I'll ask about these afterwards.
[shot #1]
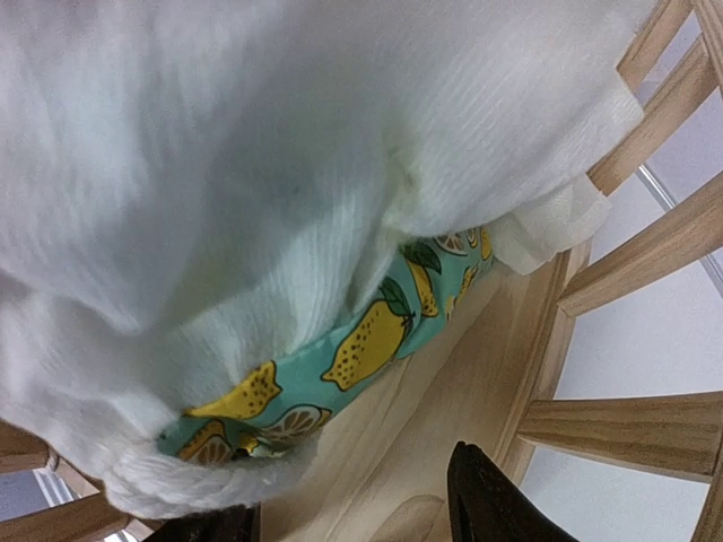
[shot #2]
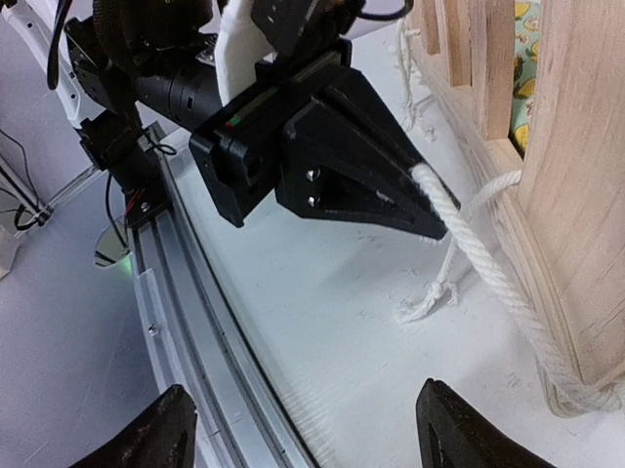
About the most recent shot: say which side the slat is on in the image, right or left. Right
